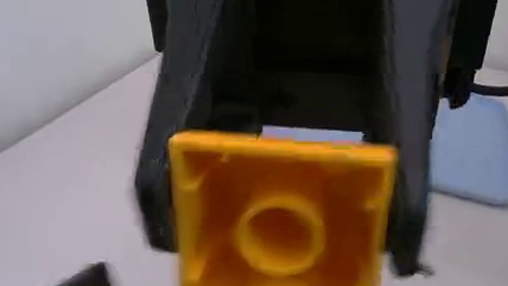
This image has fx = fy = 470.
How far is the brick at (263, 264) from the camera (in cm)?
7.0
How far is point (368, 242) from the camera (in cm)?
6.8
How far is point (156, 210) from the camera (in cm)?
6.8
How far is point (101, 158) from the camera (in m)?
0.516
